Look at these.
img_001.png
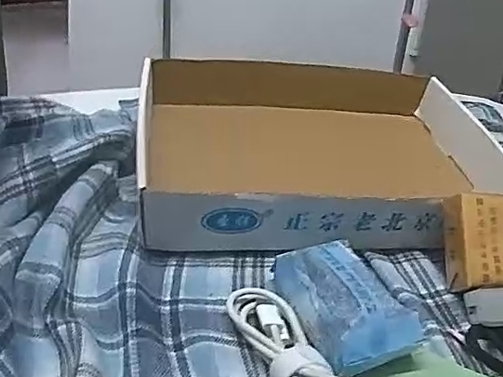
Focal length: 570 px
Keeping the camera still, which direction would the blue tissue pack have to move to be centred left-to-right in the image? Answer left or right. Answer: left
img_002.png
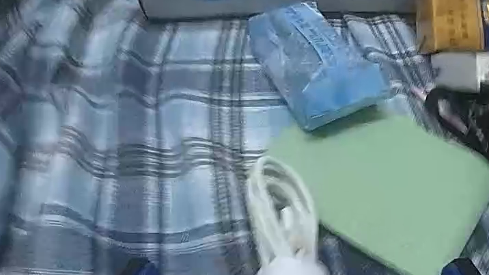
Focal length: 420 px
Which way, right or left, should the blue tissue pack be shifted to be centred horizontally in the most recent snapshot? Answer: left
